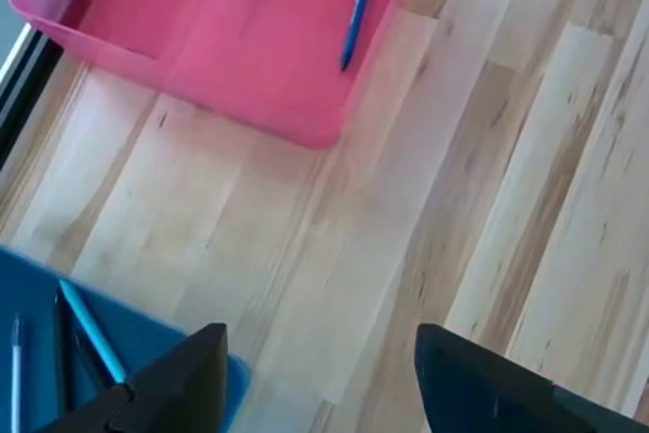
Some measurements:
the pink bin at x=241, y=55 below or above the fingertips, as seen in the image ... Above
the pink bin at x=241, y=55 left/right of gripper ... Left
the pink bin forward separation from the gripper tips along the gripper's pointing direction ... 31.3cm
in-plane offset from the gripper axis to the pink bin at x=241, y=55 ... 4.8cm left and 8.5cm up
